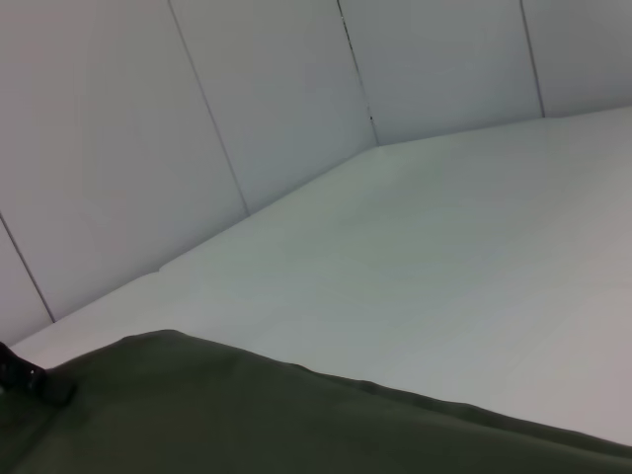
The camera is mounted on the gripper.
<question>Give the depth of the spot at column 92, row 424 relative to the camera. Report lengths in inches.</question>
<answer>roughly 20.3 inches</answer>
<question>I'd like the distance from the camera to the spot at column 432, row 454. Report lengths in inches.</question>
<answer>roughly 13.6 inches</answer>
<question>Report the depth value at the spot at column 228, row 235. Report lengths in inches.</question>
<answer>roughly 40.2 inches</answer>
